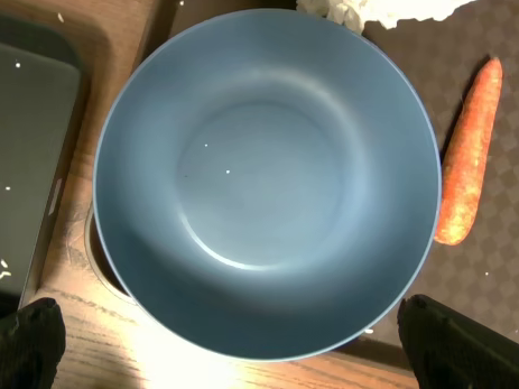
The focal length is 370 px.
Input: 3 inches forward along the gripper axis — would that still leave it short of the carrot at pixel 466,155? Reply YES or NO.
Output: YES
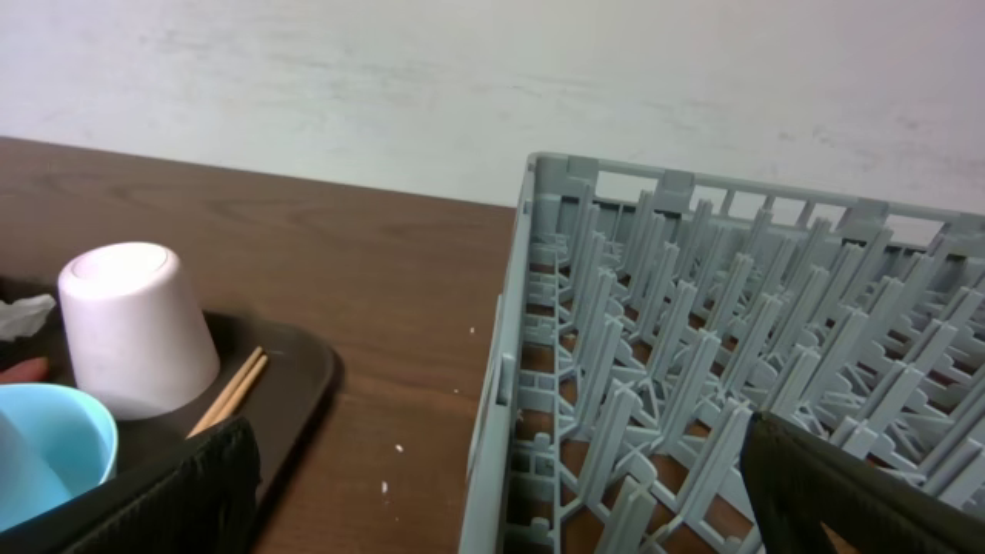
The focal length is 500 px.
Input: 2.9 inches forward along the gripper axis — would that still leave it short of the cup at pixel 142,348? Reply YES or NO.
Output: YES
